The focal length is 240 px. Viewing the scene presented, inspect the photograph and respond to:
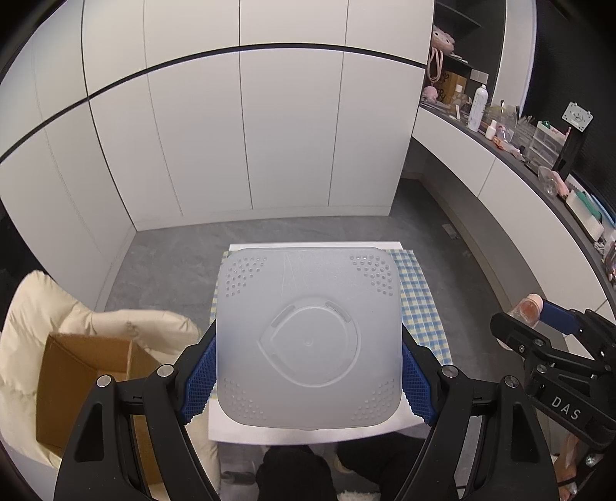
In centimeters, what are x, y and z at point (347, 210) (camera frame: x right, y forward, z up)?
(26.2, 147.8, 32.2)

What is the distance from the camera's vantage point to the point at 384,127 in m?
1.060

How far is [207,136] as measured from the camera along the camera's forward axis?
0.998 m

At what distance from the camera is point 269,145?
109.6 cm

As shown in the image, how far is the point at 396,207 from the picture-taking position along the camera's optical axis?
1618 mm

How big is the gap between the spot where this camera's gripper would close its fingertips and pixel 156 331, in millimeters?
482

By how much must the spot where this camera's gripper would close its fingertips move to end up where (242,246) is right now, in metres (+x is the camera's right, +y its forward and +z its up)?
(-0.193, 0.568, 0.079)

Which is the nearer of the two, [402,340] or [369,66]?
[402,340]

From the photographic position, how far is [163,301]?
1.034 metres

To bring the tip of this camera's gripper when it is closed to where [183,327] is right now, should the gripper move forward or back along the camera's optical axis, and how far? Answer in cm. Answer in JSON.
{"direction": "forward", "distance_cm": 33.6}

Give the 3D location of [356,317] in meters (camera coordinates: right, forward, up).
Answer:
(0.020, 0.091, -0.022)

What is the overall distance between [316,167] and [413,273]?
83.8cm

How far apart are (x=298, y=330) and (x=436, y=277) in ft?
4.423

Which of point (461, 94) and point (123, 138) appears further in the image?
point (123, 138)

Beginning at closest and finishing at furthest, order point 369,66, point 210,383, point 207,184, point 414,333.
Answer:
point 210,383
point 414,333
point 369,66
point 207,184

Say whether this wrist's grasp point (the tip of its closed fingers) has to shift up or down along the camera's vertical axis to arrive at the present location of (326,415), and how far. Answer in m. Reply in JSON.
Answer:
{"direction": "down", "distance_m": 0.027}

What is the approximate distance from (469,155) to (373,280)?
3.140 ft

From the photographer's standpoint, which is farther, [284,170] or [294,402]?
[284,170]

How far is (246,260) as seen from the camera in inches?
3.87

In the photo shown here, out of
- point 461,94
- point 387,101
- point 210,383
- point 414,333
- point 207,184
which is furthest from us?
point 207,184

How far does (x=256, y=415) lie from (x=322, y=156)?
126.1cm

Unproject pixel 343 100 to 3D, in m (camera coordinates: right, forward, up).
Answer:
(0.177, 0.944, 0.771)

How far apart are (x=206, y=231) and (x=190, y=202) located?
20.7 centimetres

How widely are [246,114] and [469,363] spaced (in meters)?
1.605

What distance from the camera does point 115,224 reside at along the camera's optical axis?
1112 mm

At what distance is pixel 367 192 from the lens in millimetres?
1384

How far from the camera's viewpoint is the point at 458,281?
1193 millimetres
